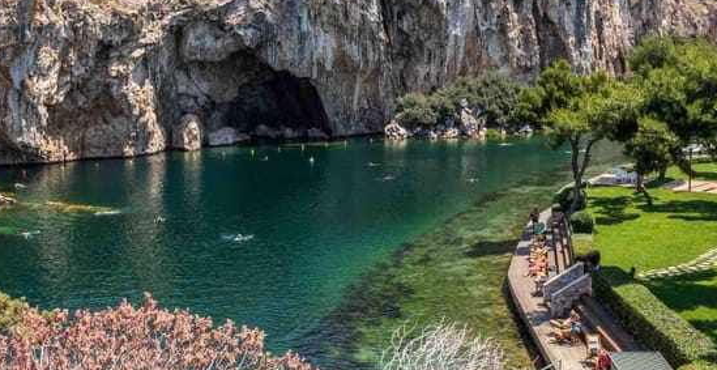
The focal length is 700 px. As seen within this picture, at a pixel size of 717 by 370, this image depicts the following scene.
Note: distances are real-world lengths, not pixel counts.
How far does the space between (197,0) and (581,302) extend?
58725mm

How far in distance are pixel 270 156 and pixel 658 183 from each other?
39.9m

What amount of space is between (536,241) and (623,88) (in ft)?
32.0

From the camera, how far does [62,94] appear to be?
65407 mm

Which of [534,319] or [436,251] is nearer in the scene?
[534,319]

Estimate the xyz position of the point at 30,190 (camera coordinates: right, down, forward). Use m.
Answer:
(-24.18, 0.34, 51.93)

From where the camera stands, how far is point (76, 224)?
40.4 metres

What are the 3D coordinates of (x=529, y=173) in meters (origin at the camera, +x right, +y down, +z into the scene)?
(13.61, -0.97, 55.71)

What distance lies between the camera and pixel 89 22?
64.6m

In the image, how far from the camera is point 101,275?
3052 centimetres

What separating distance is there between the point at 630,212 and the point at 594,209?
173 cm

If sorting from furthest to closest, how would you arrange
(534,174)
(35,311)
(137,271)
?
1. (534,174)
2. (137,271)
3. (35,311)

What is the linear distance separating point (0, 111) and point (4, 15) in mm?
8694

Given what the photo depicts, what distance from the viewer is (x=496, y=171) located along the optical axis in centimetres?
5671

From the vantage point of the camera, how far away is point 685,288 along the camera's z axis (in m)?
21.9

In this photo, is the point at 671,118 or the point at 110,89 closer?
the point at 671,118

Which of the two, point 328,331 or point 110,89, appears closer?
point 328,331

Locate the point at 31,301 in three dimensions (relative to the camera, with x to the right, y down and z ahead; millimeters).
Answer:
(-12448, 4401, 27121)

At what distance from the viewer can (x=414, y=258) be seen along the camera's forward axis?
105ft

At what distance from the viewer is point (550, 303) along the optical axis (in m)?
22.9

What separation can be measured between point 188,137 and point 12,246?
4314 centimetres

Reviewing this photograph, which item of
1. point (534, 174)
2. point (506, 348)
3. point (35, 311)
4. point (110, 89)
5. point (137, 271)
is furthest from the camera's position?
point (110, 89)

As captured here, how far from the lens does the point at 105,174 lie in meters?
59.4
